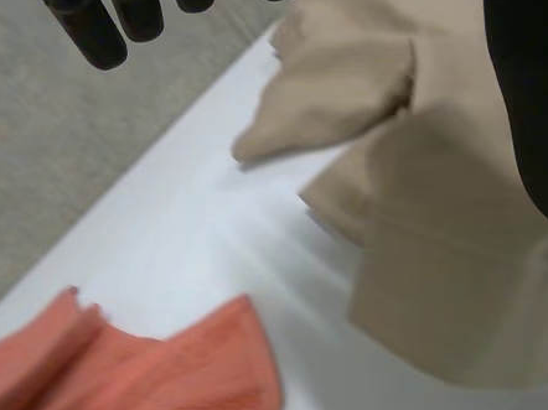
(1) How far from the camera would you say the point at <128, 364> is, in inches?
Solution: About 12 in
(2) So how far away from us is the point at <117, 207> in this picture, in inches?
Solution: About 23 in
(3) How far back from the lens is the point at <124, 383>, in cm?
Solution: About 29 cm
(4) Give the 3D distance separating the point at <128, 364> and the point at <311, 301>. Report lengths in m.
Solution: About 0.12 m
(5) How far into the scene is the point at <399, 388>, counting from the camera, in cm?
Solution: About 21 cm
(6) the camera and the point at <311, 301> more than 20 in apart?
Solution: No
